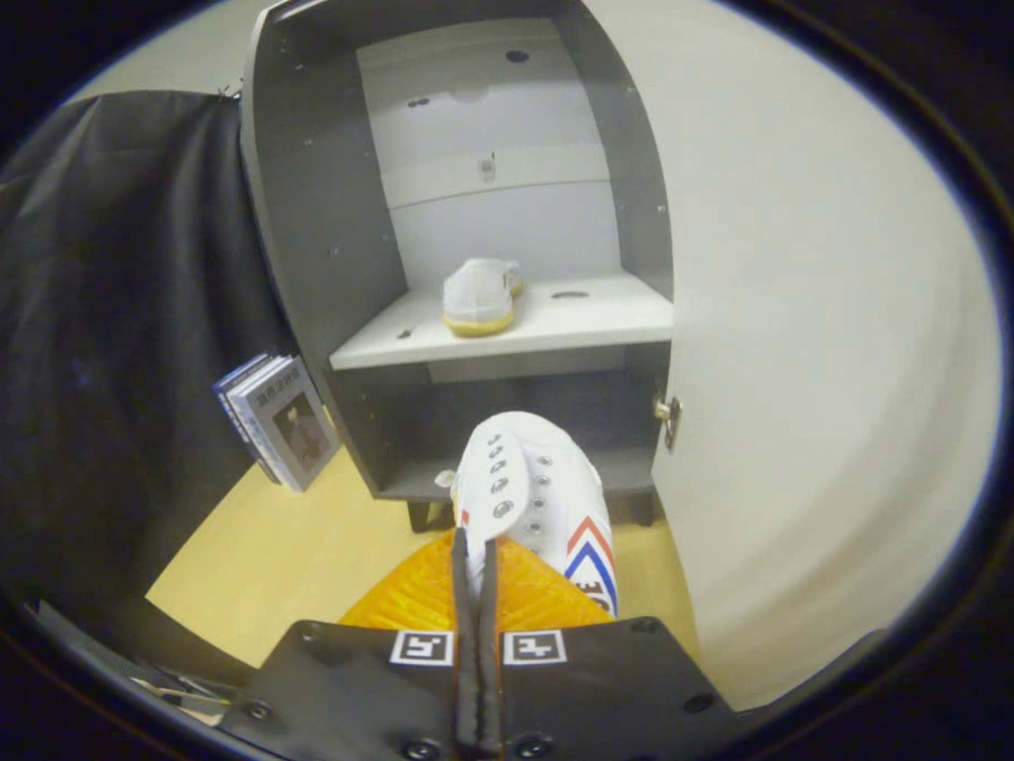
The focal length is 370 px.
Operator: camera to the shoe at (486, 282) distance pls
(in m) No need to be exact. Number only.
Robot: 0.29
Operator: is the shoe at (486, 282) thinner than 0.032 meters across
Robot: no
